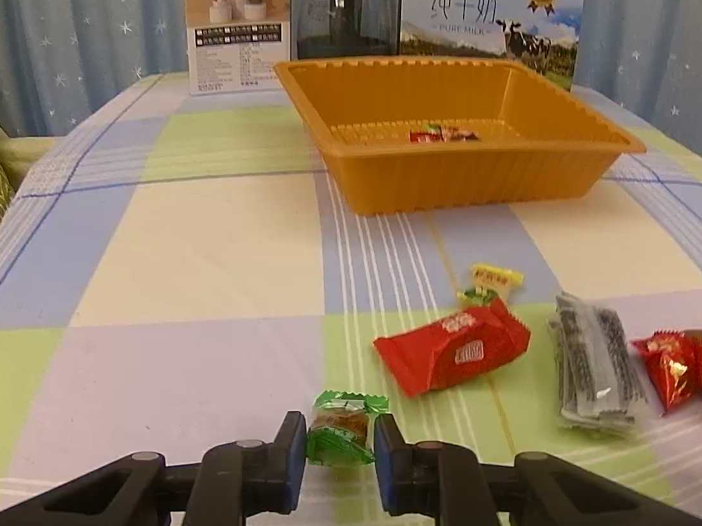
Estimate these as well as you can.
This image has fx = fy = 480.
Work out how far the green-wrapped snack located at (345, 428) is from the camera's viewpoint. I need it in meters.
The green-wrapped snack located at (345, 428) sits about 0.157 m away.
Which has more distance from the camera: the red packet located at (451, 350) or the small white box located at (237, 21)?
The small white box.
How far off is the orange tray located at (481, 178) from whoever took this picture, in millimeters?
Roughly 316 mm from the viewpoint.
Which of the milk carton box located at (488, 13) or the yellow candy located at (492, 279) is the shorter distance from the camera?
The yellow candy, it seems.
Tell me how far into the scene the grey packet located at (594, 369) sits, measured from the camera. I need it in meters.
It's roughly 0.195 m from the lens.
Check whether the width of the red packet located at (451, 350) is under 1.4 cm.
No
